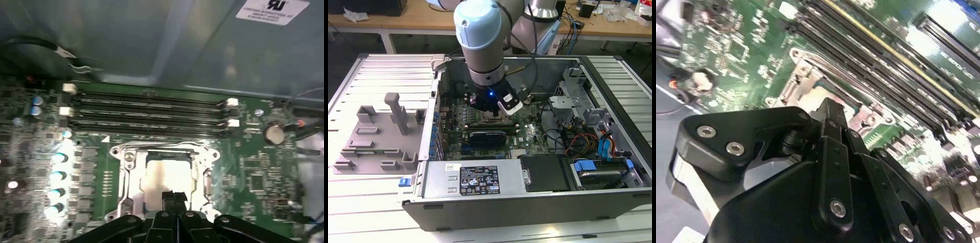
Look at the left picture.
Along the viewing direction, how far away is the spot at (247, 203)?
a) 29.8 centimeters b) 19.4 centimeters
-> b
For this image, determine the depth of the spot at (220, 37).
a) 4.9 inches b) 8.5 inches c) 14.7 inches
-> a
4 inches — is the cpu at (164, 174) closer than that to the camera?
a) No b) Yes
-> a
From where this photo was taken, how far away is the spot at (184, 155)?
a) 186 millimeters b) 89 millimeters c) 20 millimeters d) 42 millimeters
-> a
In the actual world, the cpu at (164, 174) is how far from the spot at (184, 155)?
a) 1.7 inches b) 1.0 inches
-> b
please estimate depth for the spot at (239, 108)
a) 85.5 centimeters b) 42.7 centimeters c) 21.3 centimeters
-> c
